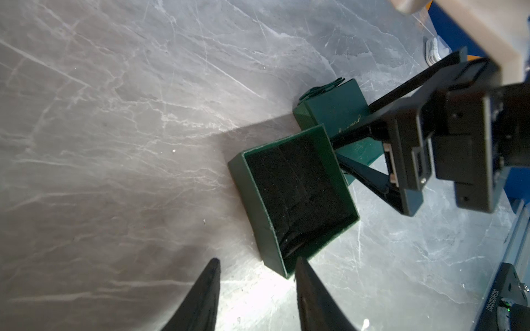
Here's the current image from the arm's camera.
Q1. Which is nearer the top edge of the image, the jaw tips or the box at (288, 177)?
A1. the box at (288, 177)

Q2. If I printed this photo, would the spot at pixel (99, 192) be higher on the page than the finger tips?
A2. yes

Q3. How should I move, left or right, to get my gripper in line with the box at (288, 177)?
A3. right

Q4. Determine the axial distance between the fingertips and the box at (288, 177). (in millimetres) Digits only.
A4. 68

